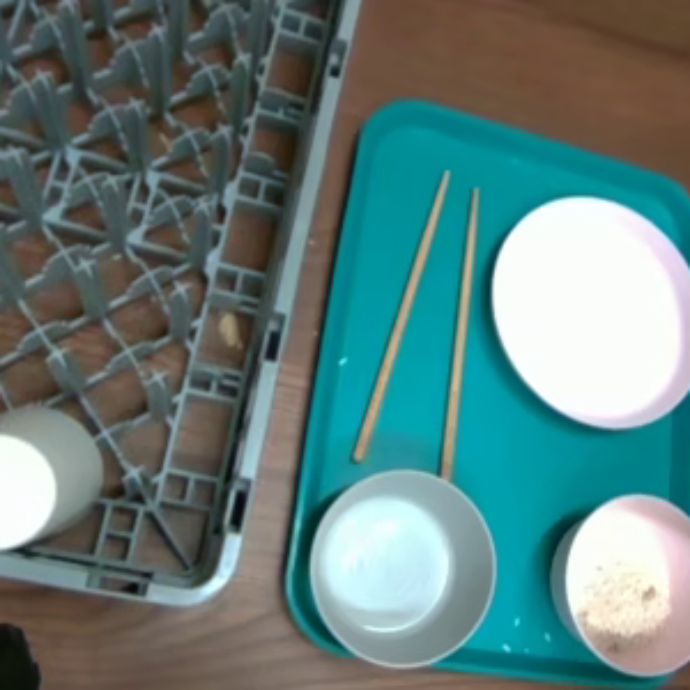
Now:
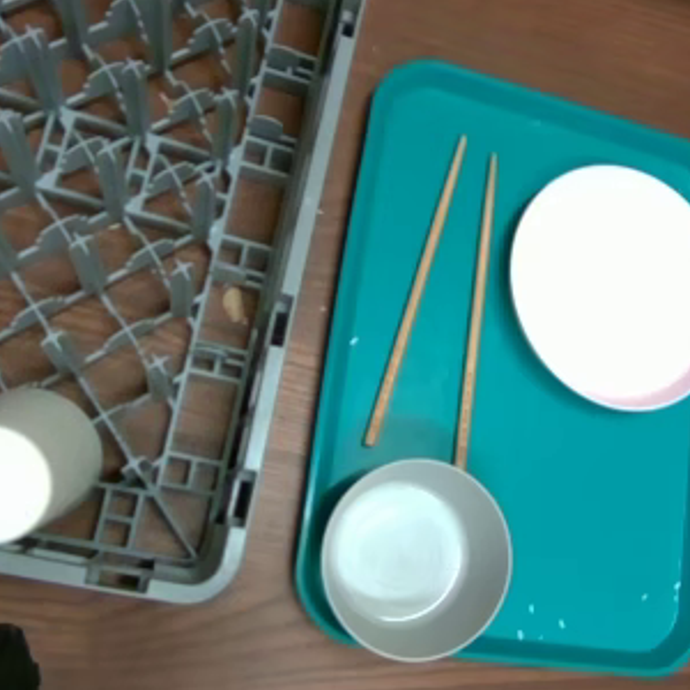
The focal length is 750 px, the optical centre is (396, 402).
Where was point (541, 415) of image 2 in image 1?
[527, 433]
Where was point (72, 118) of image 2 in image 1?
[77, 156]
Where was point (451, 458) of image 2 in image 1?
[437, 472]
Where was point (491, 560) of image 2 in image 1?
[475, 571]
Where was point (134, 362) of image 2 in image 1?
[134, 384]
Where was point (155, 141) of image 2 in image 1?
[155, 177]
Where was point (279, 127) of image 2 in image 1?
[271, 163]
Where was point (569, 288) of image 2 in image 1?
[550, 312]
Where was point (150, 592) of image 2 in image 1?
[149, 595]
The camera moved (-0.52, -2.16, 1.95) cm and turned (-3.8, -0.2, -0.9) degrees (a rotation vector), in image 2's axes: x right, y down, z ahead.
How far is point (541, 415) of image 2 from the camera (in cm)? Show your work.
In image 1: (527, 433)
Lens distortion: small
With the camera's turn undone = (527, 433) rotated by (3.8, 0.2, 0.9) degrees = (530, 385)
Parallax in y = 385 - 415 = -30 px
Pixels from centre = 385 - 402 = -17 px
Depth = (focal length × move down - pixels from centre × move ahead) / parallax = (750 × (-2.16) - (-17) × 1.95) / (-30) = (-1620 - (-33.15)) / (-30) = -1586.85 / (-30) = 52.9 cm
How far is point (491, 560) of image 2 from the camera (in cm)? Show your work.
In image 1: (475, 571)
Lens distortion: small
With the camera's turn undone = (475, 571) rotated by (3.8, 0.2, 0.9) degrees = (474, 521)
Parallax in y = 521 - 560 = -39 px
Pixels from centre = 521 - 402 = 119 px
Depth = (focal length × move down - pixels from centre × move ahead) / parallax = (750 × (-2.16) - 119 × 1.95) / (-39) = (-1620 - 232.05) / (-39) = -1852.05 / (-39) = 47.5 cm
